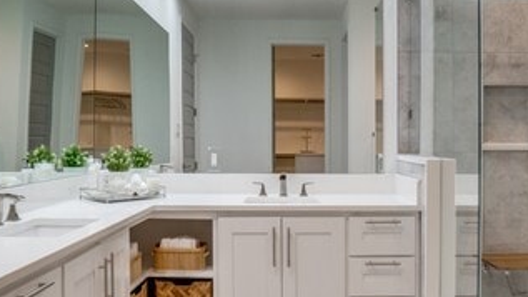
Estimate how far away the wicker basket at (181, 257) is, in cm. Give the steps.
Edges: (153, 260), (209, 256)
Real size ≈ 30.4 cm
Size in the image = √((209 − 153)² + (260 − 256)²) = 56 px
Focal length ≈ 500 px
Depth = focal length × real size / size in the image = 500 × 30.4 / 56 = 271.4 cm
